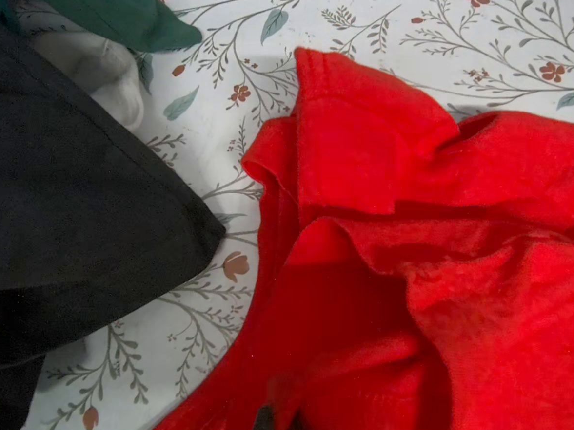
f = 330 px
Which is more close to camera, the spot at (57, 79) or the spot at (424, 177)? The closer one is the spot at (57, 79).
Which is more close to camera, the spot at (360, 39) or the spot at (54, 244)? The closer one is the spot at (54, 244).
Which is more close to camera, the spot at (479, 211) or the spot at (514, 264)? The closer one is the spot at (514, 264).
